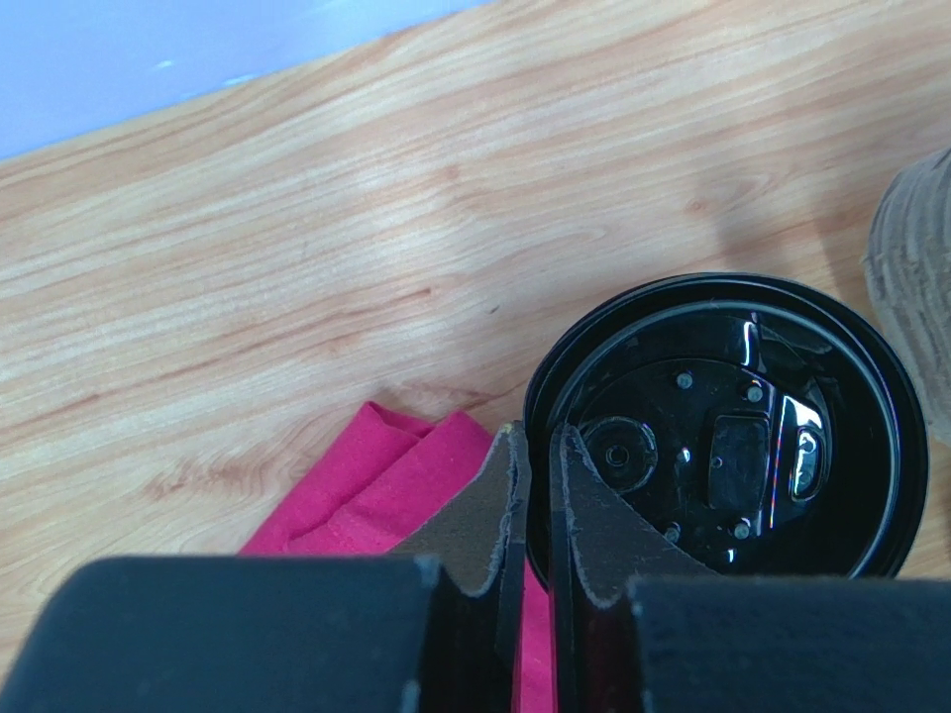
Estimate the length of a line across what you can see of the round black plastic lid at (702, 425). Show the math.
Real size ≈ 8.8 cm
Opposite edges: (526, 428), (922, 423)
Size in the image = √((922 − 526)² + (428 − 423)²) = 396 px
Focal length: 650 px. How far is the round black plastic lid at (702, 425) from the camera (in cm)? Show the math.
Distance = focal length × real size ÷ size in the image = 650 × 8.8 ÷ 396 = 14.4 cm
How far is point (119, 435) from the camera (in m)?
0.227
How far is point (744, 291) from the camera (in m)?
0.146
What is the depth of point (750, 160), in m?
0.235
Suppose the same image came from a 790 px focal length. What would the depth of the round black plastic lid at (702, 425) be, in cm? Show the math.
Distance = focal length × real size ÷ size in the image = 790 × 8.8 ÷ 396 = 17.6 cm
